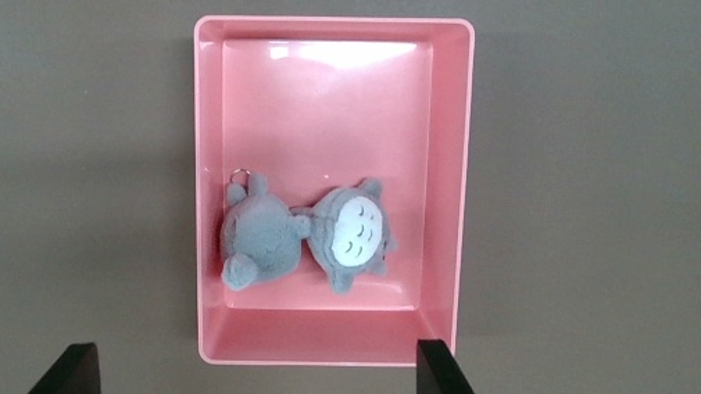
Question: Camera directions only: what left/right, up/down and forward/back move takes the small grey plush toy at (264, 235) to the little grey toy at (350, 236)? Report lengths in cm. Use signs: + is right and up and forward.
Answer: 8.2, -0.1, -0.3

Question: So in this frame, is the gripper off to the right or the left of the pink bin at (322, 104)?
Answer: left

Question: The small grey plush toy at (264, 235) stays where it is. Does the pink bin at (322, 104) need to move up or down in the image to get there?
Answer: down

